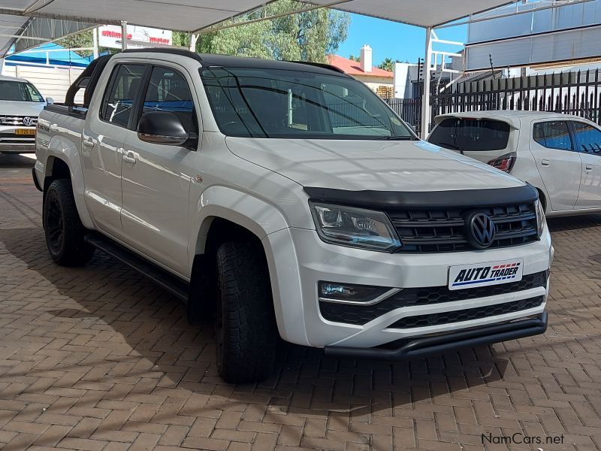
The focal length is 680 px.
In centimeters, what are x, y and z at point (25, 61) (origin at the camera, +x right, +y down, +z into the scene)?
(-1296, -775, 3209)

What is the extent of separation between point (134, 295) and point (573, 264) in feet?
14.9

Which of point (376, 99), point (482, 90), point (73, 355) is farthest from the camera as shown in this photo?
point (482, 90)

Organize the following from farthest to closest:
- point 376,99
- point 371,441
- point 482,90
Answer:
1. point 482,90
2. point 376,99
3. point 371,441

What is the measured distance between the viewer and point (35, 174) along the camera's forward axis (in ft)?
22.6

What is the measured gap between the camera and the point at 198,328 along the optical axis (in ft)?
16.1

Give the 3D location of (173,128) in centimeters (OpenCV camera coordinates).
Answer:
(-77, -59, 412)

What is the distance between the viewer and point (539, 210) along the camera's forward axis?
13.1ft

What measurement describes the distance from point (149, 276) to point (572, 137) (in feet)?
21.1

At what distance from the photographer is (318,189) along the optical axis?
11.1 ft

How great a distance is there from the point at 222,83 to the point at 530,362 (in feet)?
8.94

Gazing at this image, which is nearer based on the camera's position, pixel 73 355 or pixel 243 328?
pixel 243 328

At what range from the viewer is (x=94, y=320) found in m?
5.05

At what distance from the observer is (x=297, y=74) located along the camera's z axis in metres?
4.95

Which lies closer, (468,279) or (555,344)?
(468,279)

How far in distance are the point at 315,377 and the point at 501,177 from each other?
1619mm

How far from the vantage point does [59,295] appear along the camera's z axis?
5664mm

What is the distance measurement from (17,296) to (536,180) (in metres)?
6.02

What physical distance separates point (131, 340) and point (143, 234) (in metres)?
0.73

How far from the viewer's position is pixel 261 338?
3.66m

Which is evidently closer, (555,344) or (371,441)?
(371,441)

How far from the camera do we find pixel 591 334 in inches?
197

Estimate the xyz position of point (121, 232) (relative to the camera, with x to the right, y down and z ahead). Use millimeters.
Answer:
(-1371, 55, 5203)
